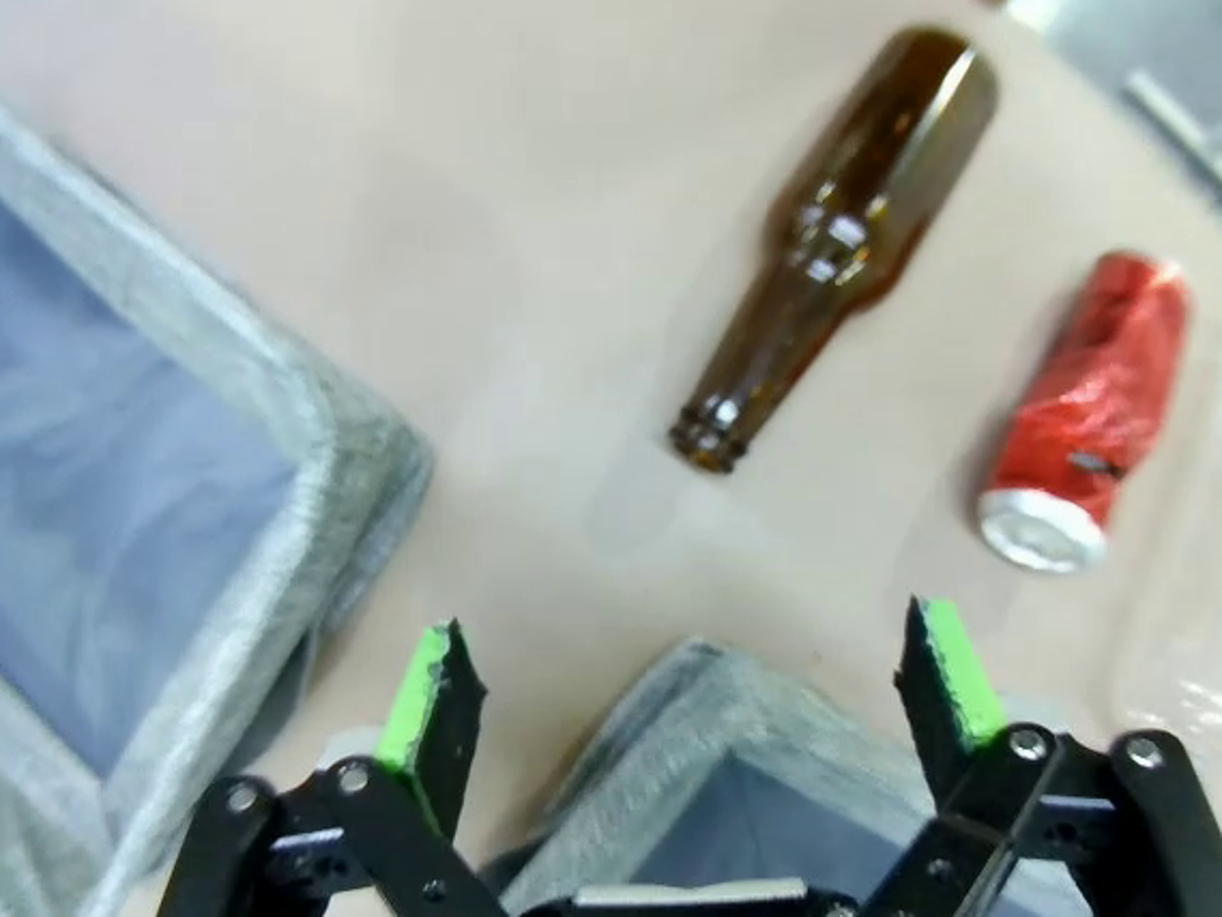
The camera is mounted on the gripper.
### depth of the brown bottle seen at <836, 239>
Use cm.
approximately 25.1 centimetres

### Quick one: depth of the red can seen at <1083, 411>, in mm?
approximately 259 millimetres

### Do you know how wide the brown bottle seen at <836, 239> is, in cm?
approximately 4.5 centimetres

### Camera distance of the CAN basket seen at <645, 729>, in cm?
approximately 24.7 centimetres

